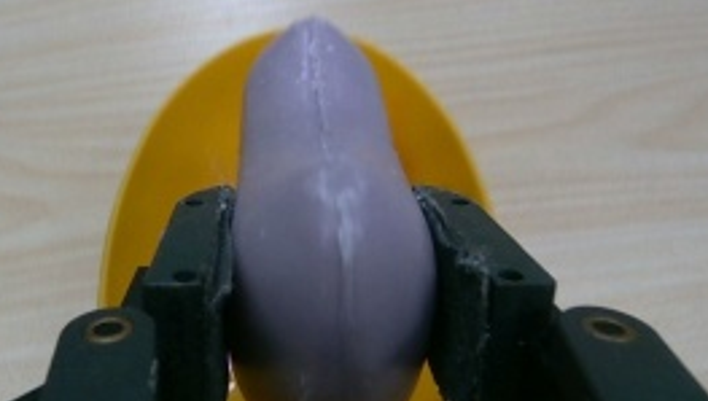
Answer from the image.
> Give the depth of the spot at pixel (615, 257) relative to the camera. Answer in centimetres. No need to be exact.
19 cm
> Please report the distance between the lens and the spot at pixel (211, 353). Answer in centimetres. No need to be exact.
7 cm
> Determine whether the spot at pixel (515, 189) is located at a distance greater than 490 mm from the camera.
nope
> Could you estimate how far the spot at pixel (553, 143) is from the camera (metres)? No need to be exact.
0.22 m
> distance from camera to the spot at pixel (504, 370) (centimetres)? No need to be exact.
8 cm
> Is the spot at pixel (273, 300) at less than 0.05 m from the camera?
nope
